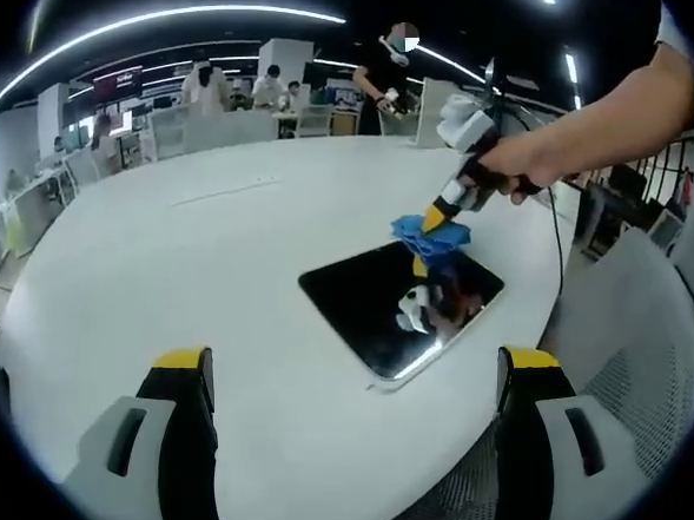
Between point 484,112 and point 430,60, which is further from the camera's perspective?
point 430,60

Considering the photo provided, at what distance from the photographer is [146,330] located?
20.9 cm

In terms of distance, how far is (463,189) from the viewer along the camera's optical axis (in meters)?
0.282

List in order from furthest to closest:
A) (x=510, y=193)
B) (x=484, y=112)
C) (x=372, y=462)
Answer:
(x=510, y=193) > (x=484, y=112) > (x=372, y=462)

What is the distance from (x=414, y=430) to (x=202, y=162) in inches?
41.21

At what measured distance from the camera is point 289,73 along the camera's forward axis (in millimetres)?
3338

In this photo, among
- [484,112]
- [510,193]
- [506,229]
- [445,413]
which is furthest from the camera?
[506,229]

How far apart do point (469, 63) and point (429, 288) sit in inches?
206.13

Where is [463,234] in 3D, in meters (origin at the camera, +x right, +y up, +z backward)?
(0.164, 0.036, -0.323)

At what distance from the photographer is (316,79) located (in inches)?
124.09

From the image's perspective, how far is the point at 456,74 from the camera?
3391 millimetres

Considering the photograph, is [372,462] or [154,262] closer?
[372,462]

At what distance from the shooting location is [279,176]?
2.113 feet

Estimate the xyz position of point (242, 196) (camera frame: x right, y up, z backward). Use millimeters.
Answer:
(-242, 144, -526)

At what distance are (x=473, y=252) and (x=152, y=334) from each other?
466 mm

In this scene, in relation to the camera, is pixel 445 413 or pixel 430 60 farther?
pixel 430 60

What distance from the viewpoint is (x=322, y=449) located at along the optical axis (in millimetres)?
146

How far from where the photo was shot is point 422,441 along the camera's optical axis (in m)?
0.151

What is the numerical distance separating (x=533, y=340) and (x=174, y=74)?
539.5 cm

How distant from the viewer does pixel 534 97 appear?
306.8cm

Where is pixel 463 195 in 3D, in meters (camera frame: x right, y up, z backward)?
(0.151, 0.083, -0.291)

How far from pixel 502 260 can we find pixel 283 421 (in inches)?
15.46

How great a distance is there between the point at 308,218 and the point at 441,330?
300mm
